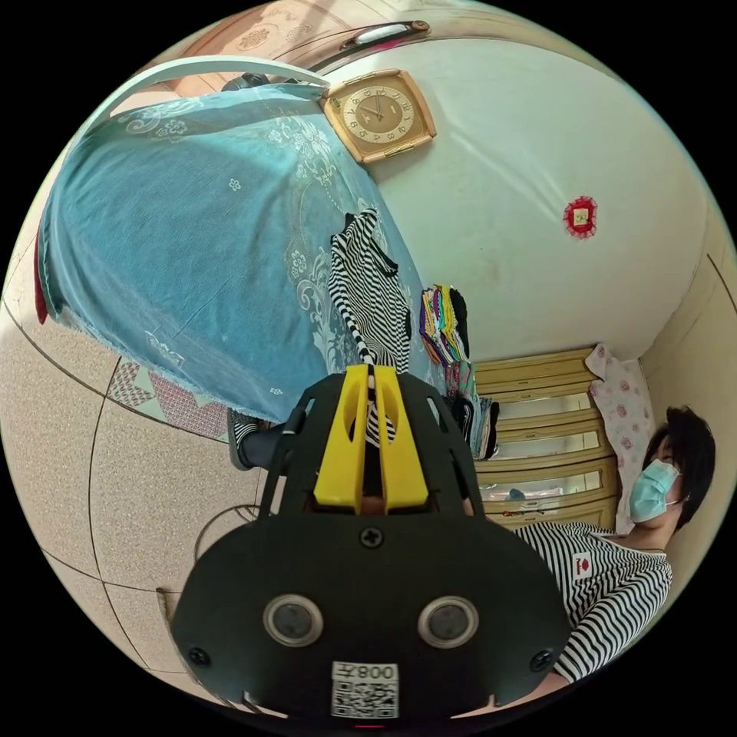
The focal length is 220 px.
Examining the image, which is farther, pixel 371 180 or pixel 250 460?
pixel 371 180

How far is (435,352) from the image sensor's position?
50.26 inches

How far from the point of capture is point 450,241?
3.598ft

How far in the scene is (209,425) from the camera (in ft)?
2.284

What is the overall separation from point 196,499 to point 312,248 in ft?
3.102

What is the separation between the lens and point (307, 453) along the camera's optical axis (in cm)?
7.4

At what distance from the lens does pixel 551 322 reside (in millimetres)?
1541

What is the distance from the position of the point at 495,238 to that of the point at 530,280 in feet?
1.558

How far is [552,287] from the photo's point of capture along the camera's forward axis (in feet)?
4.005

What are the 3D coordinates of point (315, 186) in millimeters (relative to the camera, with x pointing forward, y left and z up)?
(421, 145, 487)

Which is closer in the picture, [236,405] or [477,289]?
[236,405]

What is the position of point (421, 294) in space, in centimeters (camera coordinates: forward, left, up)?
(130.3, -31.8, 51.3)

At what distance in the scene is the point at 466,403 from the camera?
1410 mm

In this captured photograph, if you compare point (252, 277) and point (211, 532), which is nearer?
point (252, 277)

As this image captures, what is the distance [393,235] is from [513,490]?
7.379 ft

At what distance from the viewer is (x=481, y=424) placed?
132.0 cm

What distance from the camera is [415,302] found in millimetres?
1154

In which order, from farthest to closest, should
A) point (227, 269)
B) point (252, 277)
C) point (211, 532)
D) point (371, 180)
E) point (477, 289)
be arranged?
point (477, 289), point (371, 180), point (211, 532), point (252, 277), point (227, 269)

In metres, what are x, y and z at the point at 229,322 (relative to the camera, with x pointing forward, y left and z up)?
(0.252, 0.195, 0.071)

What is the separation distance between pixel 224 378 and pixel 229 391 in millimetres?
84

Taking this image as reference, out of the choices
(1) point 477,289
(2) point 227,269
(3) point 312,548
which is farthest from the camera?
(1) point 477,289

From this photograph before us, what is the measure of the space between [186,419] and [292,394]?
1.935 feet

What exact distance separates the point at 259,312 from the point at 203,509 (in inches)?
33.53
